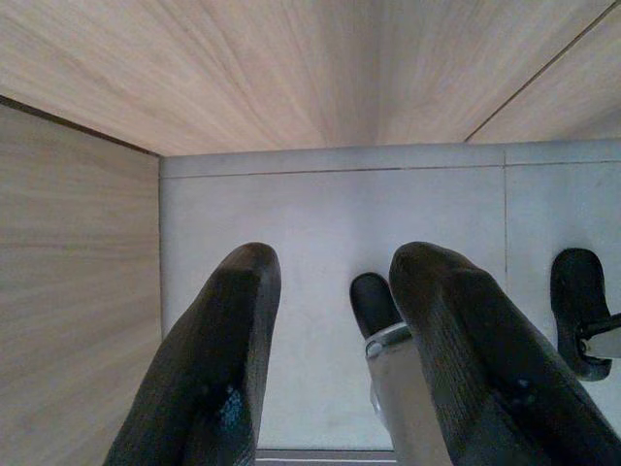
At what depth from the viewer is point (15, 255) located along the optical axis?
1.298 feet

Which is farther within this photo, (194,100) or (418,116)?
(418,116)

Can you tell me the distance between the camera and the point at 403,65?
12.22 inches

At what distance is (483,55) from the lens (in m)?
0.293

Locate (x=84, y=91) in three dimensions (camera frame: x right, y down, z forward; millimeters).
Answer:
(-210, -130, 360)

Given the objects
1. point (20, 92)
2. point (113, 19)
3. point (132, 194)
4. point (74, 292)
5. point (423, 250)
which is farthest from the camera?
point (132, 194)

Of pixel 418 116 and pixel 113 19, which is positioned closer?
pixel 113 19

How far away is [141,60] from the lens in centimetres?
29.6

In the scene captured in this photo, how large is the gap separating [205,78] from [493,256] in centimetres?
51.5

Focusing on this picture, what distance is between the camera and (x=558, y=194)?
2.025ft

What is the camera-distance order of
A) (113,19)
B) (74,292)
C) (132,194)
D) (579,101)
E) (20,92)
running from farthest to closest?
(132,194) > (74,292) > (579,101) > (20,92) > (113,19)

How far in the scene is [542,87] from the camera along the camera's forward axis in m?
0.361

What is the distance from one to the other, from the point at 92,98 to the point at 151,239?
0.317 m

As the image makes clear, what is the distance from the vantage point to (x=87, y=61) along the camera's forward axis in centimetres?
29.8

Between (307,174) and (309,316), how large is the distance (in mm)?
240

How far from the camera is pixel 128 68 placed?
1.016 ft

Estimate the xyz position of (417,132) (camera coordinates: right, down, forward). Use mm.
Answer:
(142, -137, 536)

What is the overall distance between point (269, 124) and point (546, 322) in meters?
0.524

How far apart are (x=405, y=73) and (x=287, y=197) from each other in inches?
14.58

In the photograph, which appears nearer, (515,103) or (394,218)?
(515,103)

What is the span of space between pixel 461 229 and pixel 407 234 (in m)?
0.087

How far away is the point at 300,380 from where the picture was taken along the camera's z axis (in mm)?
677

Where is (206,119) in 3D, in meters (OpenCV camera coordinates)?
(-0.124, -0.131, 0.455)
